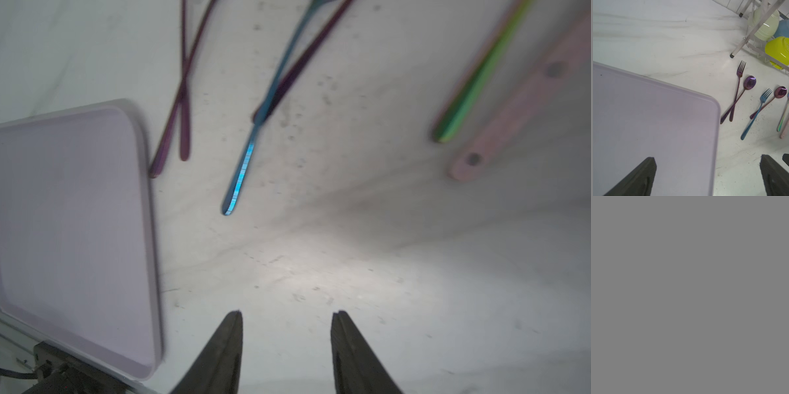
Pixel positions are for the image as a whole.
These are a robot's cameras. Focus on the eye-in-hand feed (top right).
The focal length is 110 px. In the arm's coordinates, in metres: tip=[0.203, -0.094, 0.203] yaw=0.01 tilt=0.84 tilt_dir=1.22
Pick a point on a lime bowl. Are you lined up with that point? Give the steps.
Lime bowl: at (780, 51)
Going straight down, the gripper lands at: (671, 142)
Error right in the picture ≈ 0.325 m
Error up in the picture ≈ 0.265 m
Picture right, in the arm's axes = (cos(yaw), sin(yaw)) = (cos(0.01), sin(0.01)) = (1.000, 0.010)
Picture up, in the arm's axes = (-sin(yaw), cos(yaw)) = (-0.010, 1.000)
Move = error right · picture right + error up · picture up = 0.325 · (1.000, 0.010) + 0.265 · (-0.010, 1.000) = (0.322, 0.268) m
Target = tip + move = (0.203, -0.094) + (0.322, 0.268) = (0.525, 0.174) m
Length of the move = √(0.322² + 0.268²) = 0.419 m
Lined up (within 0.02 m)? 0.419 ≥ 0.02, so no
